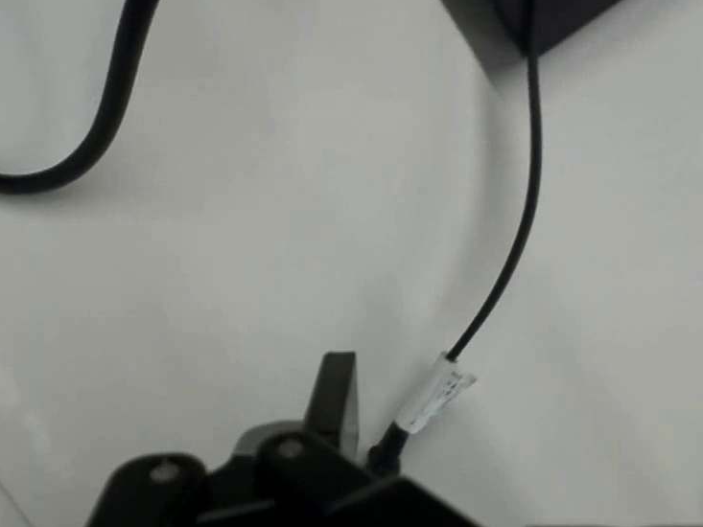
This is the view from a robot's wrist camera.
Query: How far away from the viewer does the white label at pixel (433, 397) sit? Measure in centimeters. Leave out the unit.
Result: 28.7
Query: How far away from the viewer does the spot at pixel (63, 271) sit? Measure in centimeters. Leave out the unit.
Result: 31.5
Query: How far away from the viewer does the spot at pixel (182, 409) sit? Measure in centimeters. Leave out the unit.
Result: 31.3
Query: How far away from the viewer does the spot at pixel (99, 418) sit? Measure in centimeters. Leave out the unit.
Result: 32.3
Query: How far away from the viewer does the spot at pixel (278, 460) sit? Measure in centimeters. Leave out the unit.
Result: 11.0
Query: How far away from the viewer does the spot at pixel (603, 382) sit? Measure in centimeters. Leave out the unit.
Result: 27.1
